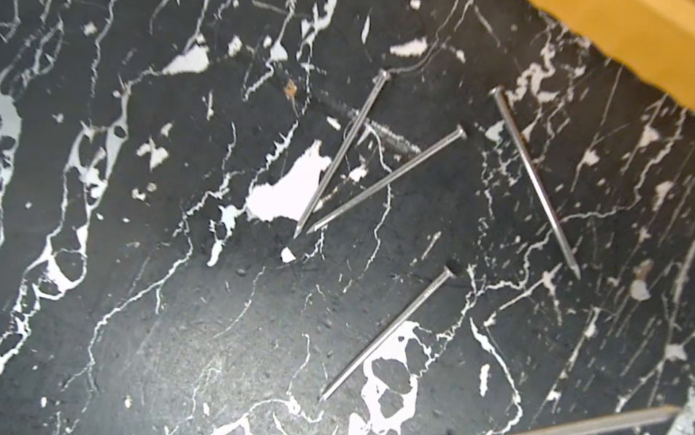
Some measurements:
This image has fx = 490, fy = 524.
what's the real distance the spot at column 467, row 434 to the spot at column 652, row 258
(Unit: mm) Just the number.
94
Between the spot at column 205, row 3 and the spot at column 652, row 258, which is further from where the shot was taken?
spot at column 205, row 3
Say the depth of the spot at column 574, row 246. (Unit: mm) Just the number.
190
Find the depth of the spot at column 467, row 434. (Unit: mm) Just the number.
195
How far does the camera sit from the spot at column 190, row 70? (Unit: mm) Just the number.
223
how far is it the spot at column 190, row 70 to the spot at column 331, row 263
(Unit: mm) Just the number.
105
what depth is the spot at column 365, row 98 at
(Unit: mm) Just the number.
207
How far into the scene is the spot at column 331, row 263, counting from the camera? (Unit: mm) Just the number.
208
